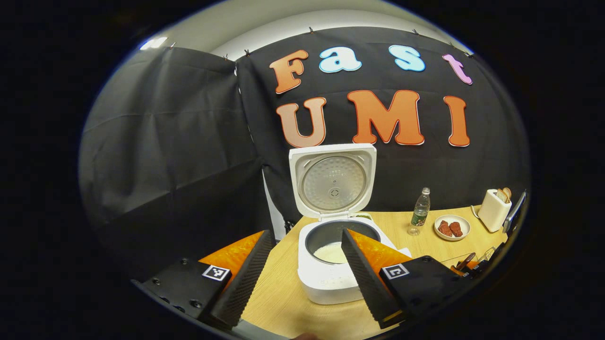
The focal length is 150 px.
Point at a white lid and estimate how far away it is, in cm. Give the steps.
Location: (332, 169)
Edge pixels: (292, 184), (374, 177)
Apparent span = √((374 − 292)² + (184 − 177)²) = 82 px
Physical span ≈ 24.4 cm
Depth = focal length × physical span / apparent span = 150 × 24.4 / 82 = 44.6 cm
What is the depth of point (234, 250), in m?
0.097
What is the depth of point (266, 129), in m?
1.032
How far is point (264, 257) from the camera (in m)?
0.116
